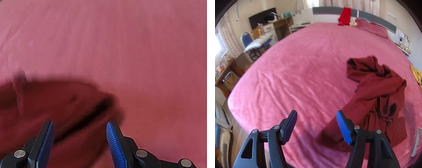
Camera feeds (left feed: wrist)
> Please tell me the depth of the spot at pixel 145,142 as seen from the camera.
9in.
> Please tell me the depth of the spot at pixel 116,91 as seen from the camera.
11in.
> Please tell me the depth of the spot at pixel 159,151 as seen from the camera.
8in.
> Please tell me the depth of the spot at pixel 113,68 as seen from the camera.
12in.
